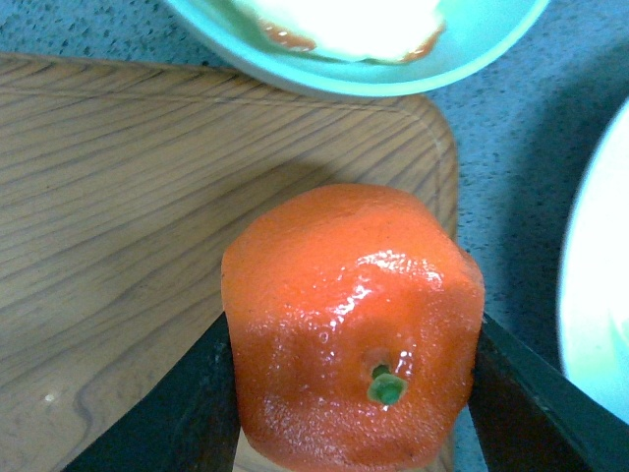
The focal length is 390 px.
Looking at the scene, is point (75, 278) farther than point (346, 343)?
Yes

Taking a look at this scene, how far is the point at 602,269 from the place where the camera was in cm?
15.5

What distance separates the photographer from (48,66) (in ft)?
0.384

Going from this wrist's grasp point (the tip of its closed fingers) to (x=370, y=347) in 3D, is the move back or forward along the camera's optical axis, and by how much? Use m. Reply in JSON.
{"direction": "back", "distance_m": 0.025}

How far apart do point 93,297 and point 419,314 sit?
9.9 cm

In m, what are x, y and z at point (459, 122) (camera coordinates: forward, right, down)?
(0.168, 0.063, -0.051)

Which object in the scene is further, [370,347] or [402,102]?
[402,102]

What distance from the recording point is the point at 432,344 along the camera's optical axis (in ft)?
0.262

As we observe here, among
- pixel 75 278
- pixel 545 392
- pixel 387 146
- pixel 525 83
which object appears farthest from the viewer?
pixel 525 83

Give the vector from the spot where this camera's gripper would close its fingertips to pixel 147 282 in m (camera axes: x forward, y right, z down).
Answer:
(0.024, -0.064, -0.005)

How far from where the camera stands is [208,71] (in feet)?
0.422

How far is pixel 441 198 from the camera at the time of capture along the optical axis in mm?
154

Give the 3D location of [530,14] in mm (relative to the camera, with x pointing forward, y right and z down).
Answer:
(109, 61, -64)

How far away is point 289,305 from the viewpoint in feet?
0.250

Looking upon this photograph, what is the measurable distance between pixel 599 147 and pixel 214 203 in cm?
14.3

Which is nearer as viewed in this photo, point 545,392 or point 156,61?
point 545,392

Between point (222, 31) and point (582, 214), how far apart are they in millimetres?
139

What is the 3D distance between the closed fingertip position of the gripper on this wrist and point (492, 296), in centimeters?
10.0

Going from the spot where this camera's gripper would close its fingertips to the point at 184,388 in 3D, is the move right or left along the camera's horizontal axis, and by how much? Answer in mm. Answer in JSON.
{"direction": "left", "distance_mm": 33}

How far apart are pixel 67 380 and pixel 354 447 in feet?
0.310

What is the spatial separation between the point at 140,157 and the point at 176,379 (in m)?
0.081

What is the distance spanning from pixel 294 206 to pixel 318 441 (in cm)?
4.9

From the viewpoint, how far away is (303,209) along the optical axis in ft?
0.282

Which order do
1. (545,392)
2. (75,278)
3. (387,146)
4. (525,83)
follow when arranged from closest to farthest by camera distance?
(545,392)
(75,278)
(387,146)
(525,83)

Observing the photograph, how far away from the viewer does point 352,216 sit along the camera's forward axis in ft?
0.268

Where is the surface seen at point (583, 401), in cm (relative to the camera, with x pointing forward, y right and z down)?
(6.5, 4.5, 2.7)

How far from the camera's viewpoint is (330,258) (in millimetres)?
77
